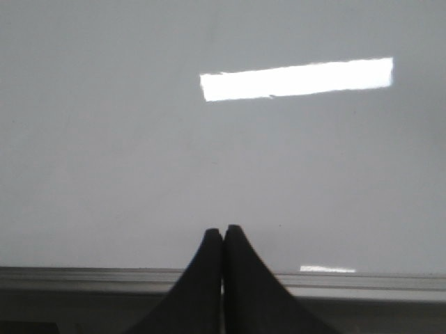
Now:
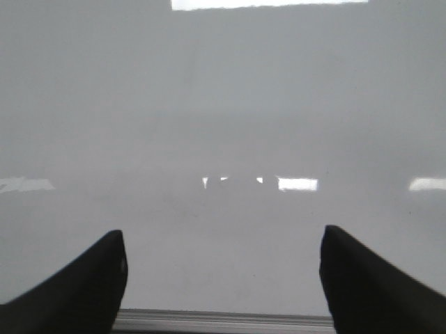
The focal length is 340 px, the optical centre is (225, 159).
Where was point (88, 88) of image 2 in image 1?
[123, 53]
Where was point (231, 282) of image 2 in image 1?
[259, 239]
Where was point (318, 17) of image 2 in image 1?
out of view
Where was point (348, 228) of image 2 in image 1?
[389, 175]
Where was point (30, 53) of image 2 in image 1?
[76, 30]
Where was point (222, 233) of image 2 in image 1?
[249, 184]
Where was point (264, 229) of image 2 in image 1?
[294, 179]
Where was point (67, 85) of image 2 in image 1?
[106, 52]
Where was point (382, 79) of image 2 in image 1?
[404, 27]
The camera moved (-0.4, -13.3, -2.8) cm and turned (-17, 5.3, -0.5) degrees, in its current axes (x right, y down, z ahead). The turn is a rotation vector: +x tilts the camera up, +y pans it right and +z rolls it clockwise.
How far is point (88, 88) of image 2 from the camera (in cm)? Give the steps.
Match in image 1: (123, 53)
Lens distortion: small
With the camera's turn undone = (123, 53) rotated by (17, -5.3, 0.5) degrees = (69, -81)
Shift in y = -81 - 88 = -169 px
Pixels from centre = -81 - 159 = -240 px
Depth = (focal length * move down - pixels from centre * move ahead) / shift = (340 * (-13.3) - (-240) * (-2.8)) / (-169) = (-4522 - 672) / (-169) = -5194 / (-169) = 30.7 cm
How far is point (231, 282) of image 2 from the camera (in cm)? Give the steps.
Match in image 1: (259, 239)
Lens distortion: small
With the camera's turn undone = (259, 239) rotated by (17, -5.3, 0.5) degrees = (227, 137)
Shift in y = 137 - 282 = -145 px
Pixels from centre = 137 - 159 = -22 px
Depth = (focal length * move down - pixels from centre * move ahead) / shift = (340 * (-13.3) - (-22) * (-2.8)) / (-145) = (-4522 - 61.6) / (-145) = -4583.6 / (-145) = 31.6 cm
